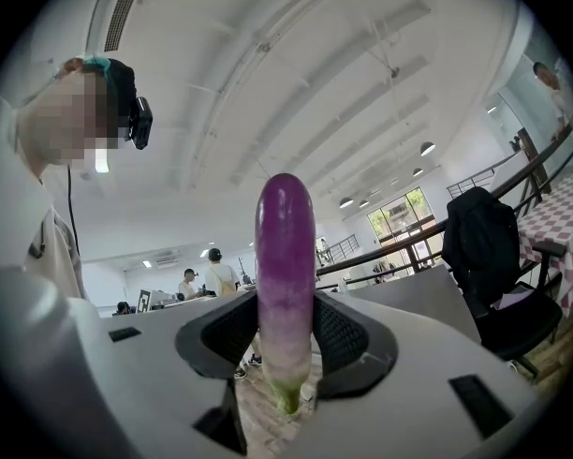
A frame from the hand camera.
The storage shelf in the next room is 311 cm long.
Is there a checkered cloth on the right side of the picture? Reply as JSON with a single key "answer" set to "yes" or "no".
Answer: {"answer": "yes"}
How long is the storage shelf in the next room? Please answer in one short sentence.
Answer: The storage shelf is 311 cm long.
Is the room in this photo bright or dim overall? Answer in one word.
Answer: Bright
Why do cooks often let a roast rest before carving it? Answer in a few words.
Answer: To keep the juices in
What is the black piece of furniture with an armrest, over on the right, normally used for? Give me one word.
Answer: Sitting
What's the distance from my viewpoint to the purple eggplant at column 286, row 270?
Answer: 0.3 ft.
